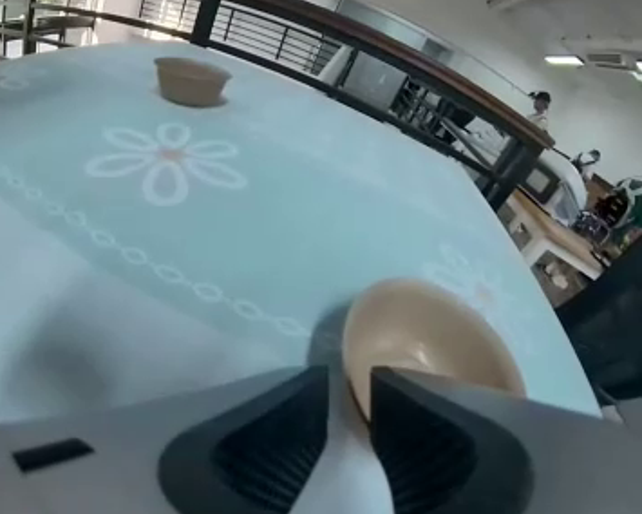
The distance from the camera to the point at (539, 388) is 19.8 cm.
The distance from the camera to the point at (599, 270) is 76.8 cm.
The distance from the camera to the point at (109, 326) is 12.7 cm.
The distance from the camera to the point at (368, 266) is 23.7 cm.
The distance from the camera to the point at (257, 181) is 26.9 cm.
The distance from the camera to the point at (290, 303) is 18.3 cm.
